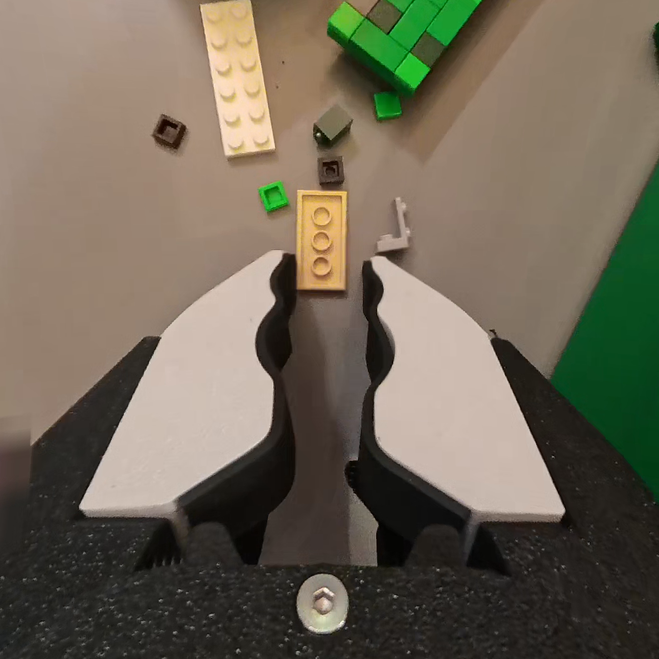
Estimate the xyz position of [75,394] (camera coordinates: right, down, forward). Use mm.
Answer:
(-82, 20, 146)

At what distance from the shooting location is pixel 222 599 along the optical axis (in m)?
0.052

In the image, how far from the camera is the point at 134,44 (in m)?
0.136

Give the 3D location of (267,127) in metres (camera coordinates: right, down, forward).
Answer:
(-0.020, -0.065, 0.137)

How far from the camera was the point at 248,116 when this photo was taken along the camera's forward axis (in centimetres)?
13.7

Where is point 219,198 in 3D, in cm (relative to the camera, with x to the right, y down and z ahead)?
(-3.6, -4.3, 14.2)

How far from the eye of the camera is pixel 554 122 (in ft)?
0.478

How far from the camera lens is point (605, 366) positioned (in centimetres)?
12.6

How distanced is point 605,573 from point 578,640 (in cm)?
1.3

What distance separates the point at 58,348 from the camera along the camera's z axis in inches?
5.67

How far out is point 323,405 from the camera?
0.495ft

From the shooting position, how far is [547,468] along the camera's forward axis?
0.231ft

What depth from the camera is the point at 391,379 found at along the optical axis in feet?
0.278
